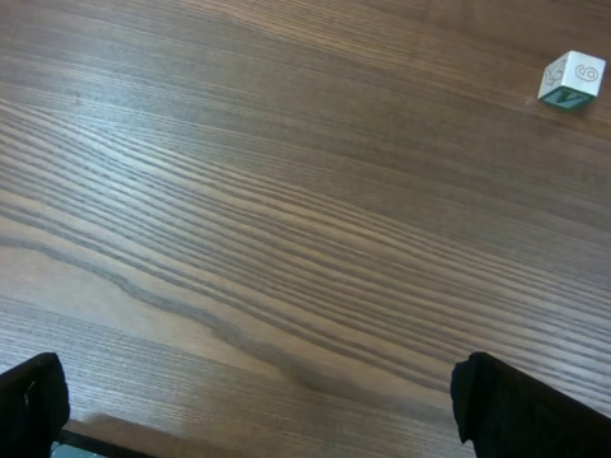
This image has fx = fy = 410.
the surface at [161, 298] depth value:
316 mm
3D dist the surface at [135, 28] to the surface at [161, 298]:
227 mm
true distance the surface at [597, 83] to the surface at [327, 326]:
281 mm
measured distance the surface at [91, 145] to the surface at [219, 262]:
143 mm
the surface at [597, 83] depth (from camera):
339 mm
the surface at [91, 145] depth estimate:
322 mm
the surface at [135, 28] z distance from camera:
335 mm
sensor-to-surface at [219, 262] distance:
324 mm
